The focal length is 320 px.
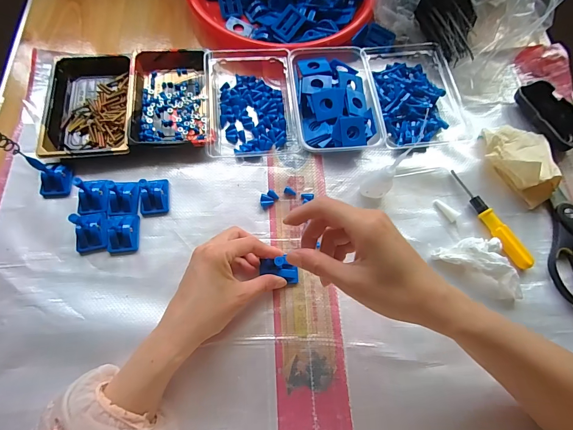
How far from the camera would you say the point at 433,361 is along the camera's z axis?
35.1 cm

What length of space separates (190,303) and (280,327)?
109mm

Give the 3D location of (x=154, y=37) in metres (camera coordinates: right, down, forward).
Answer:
(-0.209, -0.281, 0.511)

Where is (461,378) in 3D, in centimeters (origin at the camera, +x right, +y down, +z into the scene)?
(19.0, 17.8, 35.1)

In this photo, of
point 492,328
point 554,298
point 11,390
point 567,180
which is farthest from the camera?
point 567,180

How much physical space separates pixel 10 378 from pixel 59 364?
0.150ft

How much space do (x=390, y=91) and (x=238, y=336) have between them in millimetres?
387

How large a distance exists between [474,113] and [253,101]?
0.33 metres

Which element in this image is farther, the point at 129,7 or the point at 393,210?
the point at 129,7

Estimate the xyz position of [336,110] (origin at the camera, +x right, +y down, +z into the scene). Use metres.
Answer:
(0.067, -0.139, 0.432)

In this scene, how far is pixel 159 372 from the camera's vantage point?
0.28m

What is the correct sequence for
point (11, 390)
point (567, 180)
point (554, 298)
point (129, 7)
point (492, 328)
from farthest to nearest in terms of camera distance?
point (129, 7)
point (567, 180)
point (554, 298)
point (11, 390)
point (492, 328)

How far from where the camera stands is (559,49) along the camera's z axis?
504mm

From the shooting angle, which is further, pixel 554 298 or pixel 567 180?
pixel 567 180

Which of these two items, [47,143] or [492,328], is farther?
[47,143]

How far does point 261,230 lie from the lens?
0.40 metres

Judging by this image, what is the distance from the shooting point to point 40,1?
52.0cm

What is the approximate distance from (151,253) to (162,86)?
0.25 metres

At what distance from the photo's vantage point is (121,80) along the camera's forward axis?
0.46 metres

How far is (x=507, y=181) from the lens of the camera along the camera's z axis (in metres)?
0.43

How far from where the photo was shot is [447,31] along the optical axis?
0.48 m

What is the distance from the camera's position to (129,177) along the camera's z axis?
406 mm

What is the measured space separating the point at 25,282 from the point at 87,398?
0.17m
